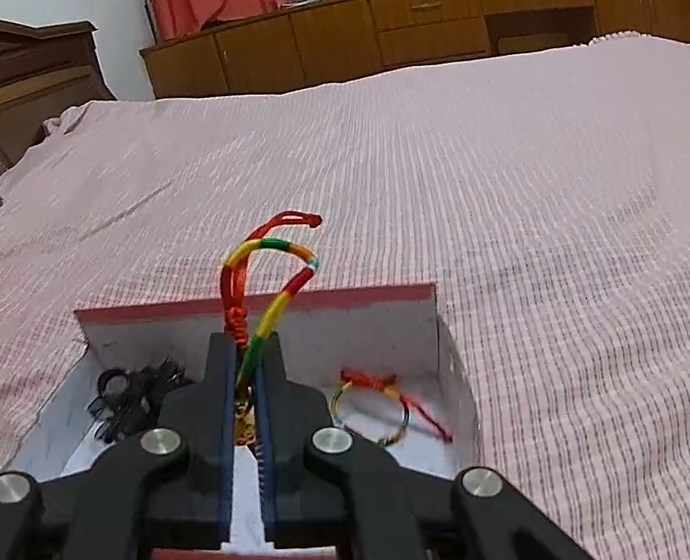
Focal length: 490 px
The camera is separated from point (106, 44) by 70 inches.
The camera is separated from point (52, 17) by 56 inches.
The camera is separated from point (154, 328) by 13 inches.
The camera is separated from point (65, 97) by 53 inches.
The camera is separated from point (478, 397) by 12 inches.
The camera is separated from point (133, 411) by 12 inches.
